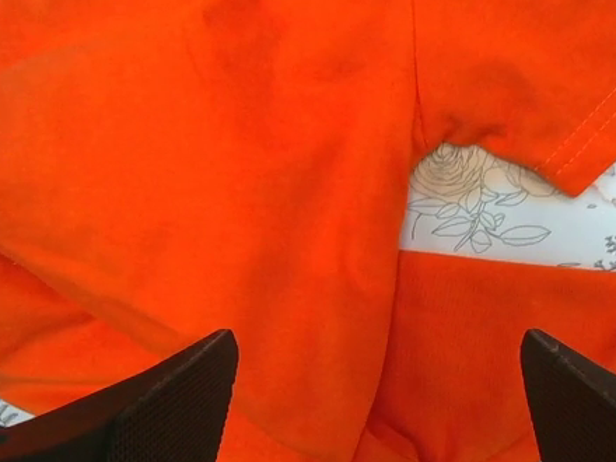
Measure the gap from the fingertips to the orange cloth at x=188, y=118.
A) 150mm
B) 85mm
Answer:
A
